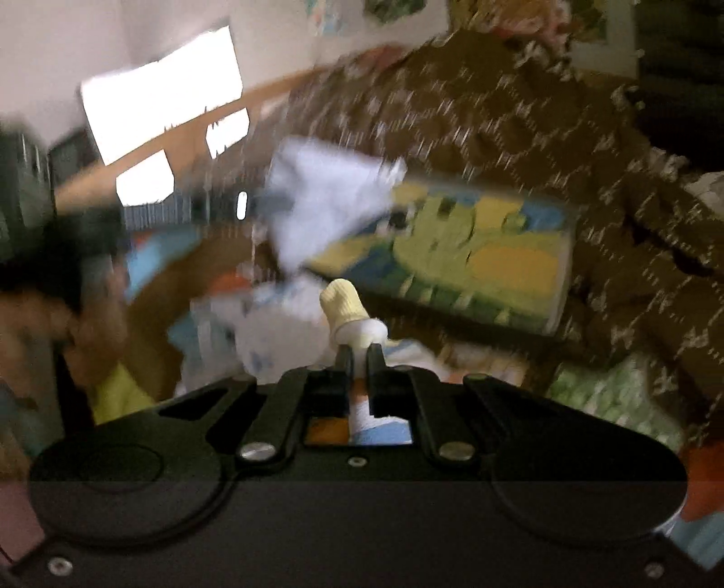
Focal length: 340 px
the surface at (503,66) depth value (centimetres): 64
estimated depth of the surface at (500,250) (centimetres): 48
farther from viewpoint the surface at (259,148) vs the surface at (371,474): surface at (259,148)
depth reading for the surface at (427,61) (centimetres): 73
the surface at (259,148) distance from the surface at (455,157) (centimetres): 41
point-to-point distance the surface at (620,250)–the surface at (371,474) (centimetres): 54
